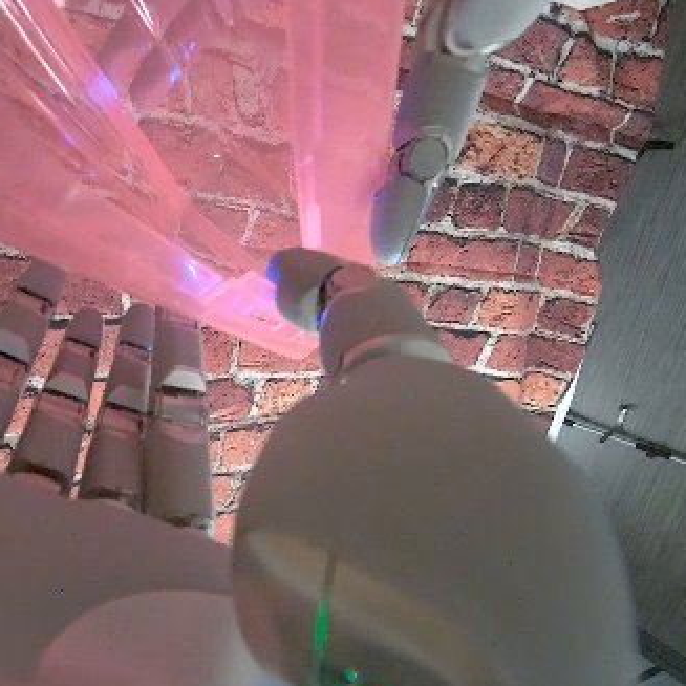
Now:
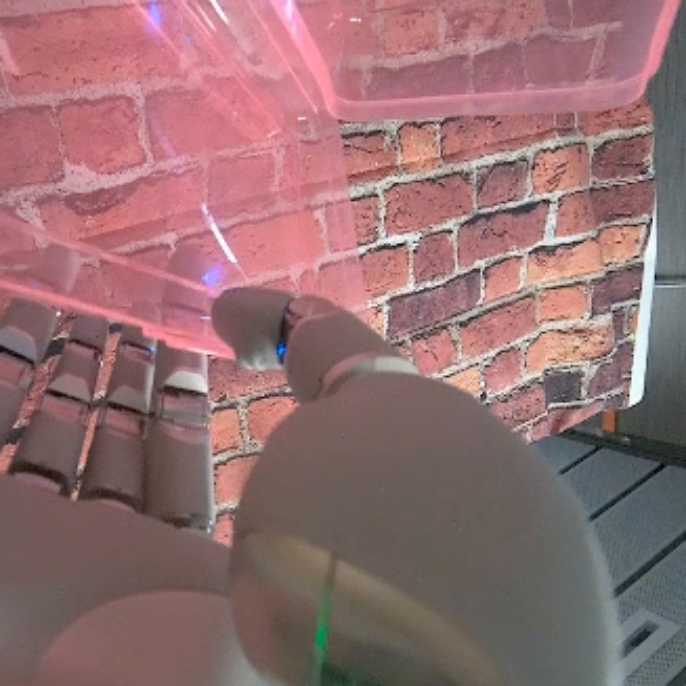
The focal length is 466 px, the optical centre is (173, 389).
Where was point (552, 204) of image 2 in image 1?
[491, 337]
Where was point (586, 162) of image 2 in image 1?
[533, 310]
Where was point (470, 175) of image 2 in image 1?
[427, 288]
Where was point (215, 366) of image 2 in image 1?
hidden
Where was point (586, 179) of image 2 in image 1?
[528, 324]
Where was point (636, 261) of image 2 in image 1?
[549, 409]
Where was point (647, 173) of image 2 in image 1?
[581, 336]
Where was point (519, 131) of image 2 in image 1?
[481, 263]
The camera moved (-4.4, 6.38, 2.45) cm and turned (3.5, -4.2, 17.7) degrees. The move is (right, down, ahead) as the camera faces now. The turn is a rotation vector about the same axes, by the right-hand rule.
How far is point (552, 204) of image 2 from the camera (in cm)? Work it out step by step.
Match in image 1: (491, 337)
Lens distortion: small, but non-square pixels can throw off triangulation
Depth ≈ 71.2 cm
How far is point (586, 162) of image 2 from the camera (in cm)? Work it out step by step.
Match in image 1: (533, 310)
Lens distortion: small, but non-square pixels can throw off triangulation
Depth ≈ 73.0 cm
